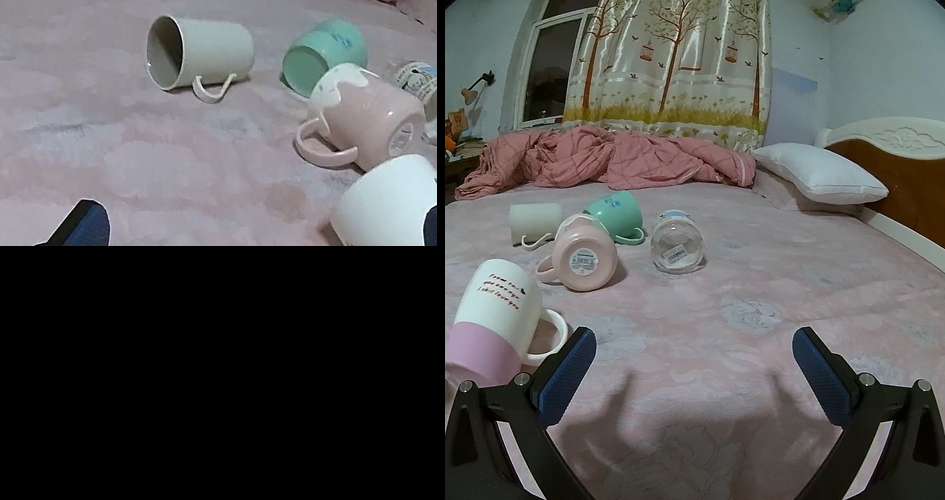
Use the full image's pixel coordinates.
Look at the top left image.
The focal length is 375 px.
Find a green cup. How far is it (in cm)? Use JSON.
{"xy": [326, 55], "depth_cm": 43.6}
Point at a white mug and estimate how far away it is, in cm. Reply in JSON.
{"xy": [204, 55], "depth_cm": 39.5}
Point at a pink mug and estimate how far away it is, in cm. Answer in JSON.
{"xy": [363, 116], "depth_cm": 31.5}
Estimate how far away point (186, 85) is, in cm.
40.6
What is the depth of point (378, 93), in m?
0.321
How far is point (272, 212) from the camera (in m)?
0.262
